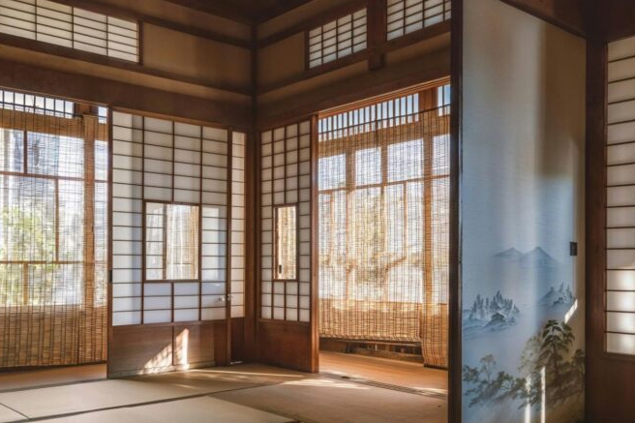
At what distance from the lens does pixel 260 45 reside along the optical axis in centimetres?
692

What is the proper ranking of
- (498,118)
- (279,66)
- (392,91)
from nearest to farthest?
1. (498,118)
2. (392,91)
3. (279,66)

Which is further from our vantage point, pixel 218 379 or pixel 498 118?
pixel 218 379

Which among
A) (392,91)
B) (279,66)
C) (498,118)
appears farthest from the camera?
(279,66)

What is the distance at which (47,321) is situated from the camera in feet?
20.7

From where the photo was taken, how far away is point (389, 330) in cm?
641

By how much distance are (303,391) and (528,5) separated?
127 inches

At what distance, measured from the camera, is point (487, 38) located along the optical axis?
346 cm

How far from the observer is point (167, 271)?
20.5 ft

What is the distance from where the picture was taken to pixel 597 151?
3929mm

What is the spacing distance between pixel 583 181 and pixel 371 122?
10.3 ft

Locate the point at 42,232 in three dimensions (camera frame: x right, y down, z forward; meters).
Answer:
(-2.60, 0.21, 6.35)

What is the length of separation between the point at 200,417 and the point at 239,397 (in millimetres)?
688

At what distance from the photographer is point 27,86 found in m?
5.69

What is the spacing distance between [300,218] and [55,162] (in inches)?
95.7

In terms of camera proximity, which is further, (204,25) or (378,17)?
(204,25)

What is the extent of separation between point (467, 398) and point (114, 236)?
3884 mm

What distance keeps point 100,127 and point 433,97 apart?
339 cm

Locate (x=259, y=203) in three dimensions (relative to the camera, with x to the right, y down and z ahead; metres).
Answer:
(-0.60, -0.08, 6.85)

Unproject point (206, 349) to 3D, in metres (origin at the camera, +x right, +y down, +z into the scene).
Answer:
(-1.09, 1.38, 6.39)

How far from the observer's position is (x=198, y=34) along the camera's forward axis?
661 centimetres

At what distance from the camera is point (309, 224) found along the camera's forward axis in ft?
20.3

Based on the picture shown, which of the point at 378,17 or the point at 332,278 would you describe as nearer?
the point at 378,17
